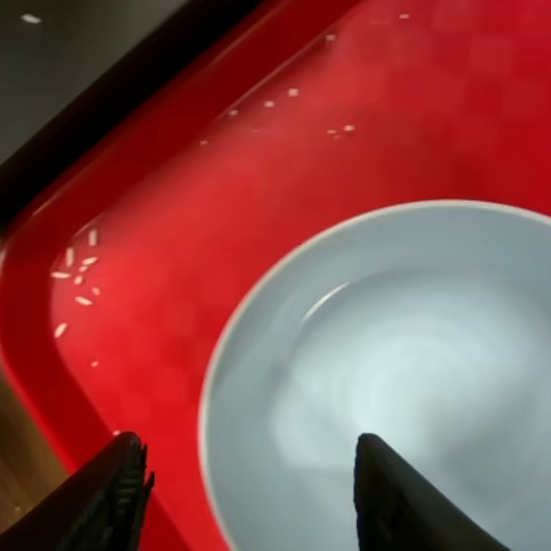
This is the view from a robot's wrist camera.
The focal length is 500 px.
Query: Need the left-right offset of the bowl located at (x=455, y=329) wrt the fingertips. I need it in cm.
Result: right by 6.6 centimeters
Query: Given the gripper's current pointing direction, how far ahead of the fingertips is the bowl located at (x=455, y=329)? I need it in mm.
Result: 65 millimeters
